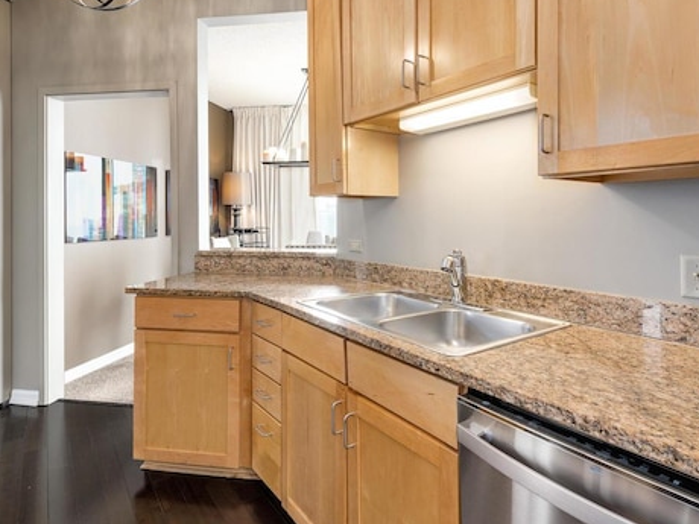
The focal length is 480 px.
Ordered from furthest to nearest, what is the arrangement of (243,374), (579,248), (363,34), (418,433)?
(243,374)
(363,34)
(579,248)
(418,433)

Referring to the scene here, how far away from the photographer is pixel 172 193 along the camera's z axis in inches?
114

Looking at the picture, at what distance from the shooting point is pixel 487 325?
5.39 ft

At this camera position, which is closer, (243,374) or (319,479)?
(319,479)

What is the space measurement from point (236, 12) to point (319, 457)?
2501 millimetres

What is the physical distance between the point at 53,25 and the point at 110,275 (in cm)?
195

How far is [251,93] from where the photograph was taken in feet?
19.1

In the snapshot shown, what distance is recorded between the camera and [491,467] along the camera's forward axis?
1010mm

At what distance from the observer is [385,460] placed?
1348mm

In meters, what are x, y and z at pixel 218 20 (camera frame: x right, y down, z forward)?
(-0.81, -1.49, 2.84)

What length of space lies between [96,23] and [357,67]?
2083 millimetres

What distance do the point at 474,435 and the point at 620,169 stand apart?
0.66m

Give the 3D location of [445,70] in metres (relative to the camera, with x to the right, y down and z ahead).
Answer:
(0.31, -0.61, 1.46)

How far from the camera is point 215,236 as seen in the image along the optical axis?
20.4 ft

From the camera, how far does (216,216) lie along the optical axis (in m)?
6.39

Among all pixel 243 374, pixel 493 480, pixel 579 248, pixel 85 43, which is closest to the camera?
pixel 493 480

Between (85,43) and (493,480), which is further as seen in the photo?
(85,43)

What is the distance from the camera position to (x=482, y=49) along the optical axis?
1.33 meters

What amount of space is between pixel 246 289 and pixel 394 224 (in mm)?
743

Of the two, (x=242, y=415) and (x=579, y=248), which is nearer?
(x=579, y=248)

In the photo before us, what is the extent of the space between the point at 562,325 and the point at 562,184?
0.44m

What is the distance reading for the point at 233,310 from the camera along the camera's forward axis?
2.14 m

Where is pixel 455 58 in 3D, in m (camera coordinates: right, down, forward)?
(0.33, -0.63, 1.42)
